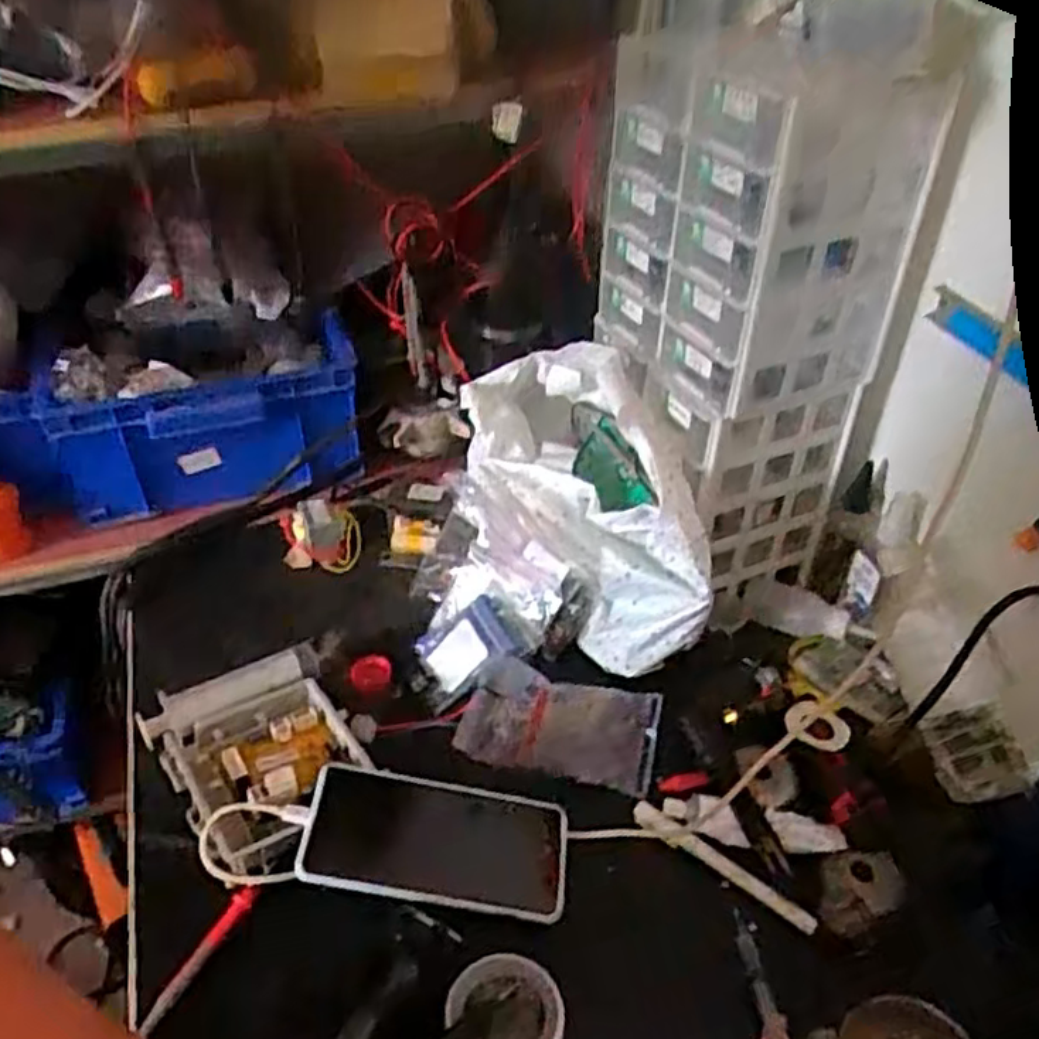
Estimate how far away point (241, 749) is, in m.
0.609
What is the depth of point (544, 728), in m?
0.658
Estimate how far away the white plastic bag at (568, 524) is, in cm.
71.8
